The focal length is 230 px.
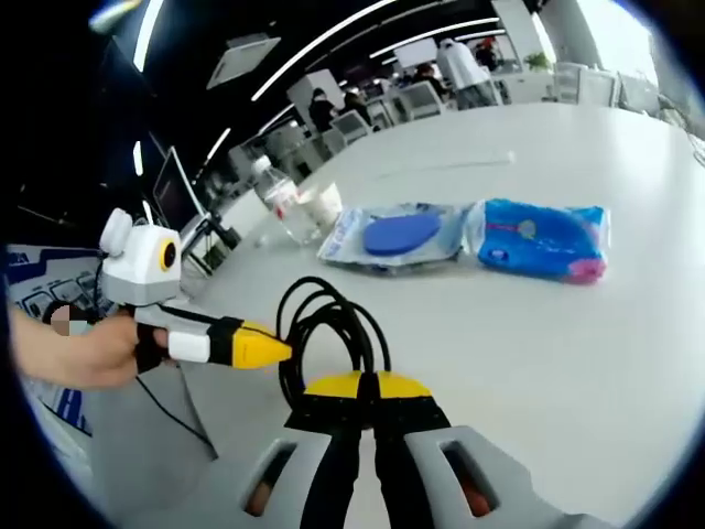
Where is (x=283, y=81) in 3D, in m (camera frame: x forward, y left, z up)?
(3.502, 1.720, 3.972)

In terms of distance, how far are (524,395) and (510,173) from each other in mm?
320

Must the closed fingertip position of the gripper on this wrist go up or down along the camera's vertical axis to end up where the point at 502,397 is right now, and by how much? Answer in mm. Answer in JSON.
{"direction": "down", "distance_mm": 32}

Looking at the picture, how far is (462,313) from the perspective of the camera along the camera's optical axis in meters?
0.184

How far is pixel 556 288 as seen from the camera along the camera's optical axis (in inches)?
5.89

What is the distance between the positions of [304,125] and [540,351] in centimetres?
528.5

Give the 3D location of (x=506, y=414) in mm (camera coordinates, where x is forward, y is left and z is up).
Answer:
(110, -93, -96)

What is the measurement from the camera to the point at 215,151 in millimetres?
3686

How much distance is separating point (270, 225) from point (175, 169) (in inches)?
14.26

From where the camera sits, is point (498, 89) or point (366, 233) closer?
point (366, 233)

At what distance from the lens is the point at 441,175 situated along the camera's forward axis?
0.380 meters

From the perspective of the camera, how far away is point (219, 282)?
53.6cm

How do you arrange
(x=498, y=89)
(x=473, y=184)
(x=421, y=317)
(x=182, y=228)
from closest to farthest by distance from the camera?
1. (x=421, y=317)
2. (x=473, y=184)
3. (x=182, y=228)
4. (x=498, y=89)

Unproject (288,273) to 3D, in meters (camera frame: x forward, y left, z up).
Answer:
(0.376, 0.129, -0.008)

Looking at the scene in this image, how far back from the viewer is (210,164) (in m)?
3.700

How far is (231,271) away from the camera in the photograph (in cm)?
53.9

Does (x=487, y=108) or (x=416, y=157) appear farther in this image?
(x=487, y=108)

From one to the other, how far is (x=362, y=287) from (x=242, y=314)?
0.231 meters

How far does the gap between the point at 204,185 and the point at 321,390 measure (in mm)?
5175

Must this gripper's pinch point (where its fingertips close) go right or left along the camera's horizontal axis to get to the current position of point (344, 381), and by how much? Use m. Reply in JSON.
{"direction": "left", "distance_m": 0.020}

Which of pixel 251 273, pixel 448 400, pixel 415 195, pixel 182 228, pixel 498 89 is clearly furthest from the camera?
pixel 498 89

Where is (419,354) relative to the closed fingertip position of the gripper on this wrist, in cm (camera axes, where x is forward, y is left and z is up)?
(5.0, -3.3, -1.4)

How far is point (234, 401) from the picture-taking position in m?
0.221

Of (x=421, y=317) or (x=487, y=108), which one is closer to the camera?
(x=421, y=317)

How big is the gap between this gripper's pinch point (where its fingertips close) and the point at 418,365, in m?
0.057

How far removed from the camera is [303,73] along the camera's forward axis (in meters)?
3.408

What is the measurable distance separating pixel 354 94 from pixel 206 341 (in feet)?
11.200
